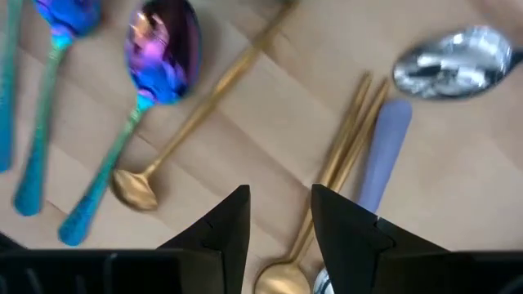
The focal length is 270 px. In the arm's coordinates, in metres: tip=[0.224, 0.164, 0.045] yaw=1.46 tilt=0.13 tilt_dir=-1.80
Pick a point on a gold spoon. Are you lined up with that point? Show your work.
Gold spoon: pixel (204, 110)
Spot straight below the gripper: (288, 147)
Error right in the picture ≈ -0.052 m
Error up in the picture ≈ 0.021 m
Picture right, in the arm's axes = (cos(yaw), sin(yaw)) = (cos(1.46), sin(1.46)) = (0.111, 0.994)
Picture up, in the arm's axes = (-sin(yaw), cos(yaw)) = (-0.994, 0.111)
Move = error right × picture right + error up × picture up = -0.052 × (0.111, 0.994) + 0.021 × (-0.994, 0.111) = (-0.027, -0.049) m
New position = tip + move = (0.224, 0.164) + (-0.027, -0.049) = (0.197, 0.115) m
Length of the move = √((-0.027)² + (-0.049)²) = 0.056 m
Lined up (within 0.02 m)? 0.056 ≥ 0.02, so no
